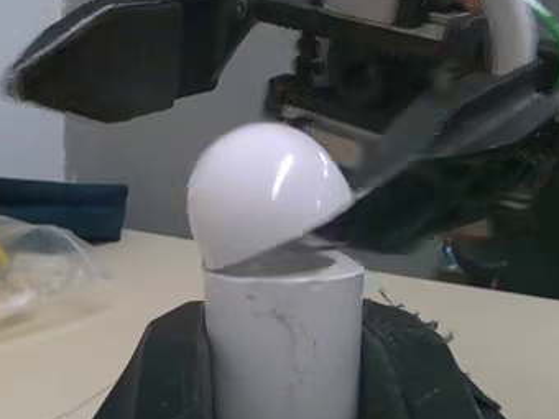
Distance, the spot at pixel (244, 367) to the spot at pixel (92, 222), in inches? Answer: roughly 27.0 in
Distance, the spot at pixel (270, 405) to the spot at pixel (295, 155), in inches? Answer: roughly 1.2 in
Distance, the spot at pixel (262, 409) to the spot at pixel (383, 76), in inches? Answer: roughly 4.3 in
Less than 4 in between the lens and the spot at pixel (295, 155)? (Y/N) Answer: Y
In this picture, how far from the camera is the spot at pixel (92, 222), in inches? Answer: Estimated at 28.7 in.
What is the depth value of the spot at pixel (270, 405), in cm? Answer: That's 7.5 cm.
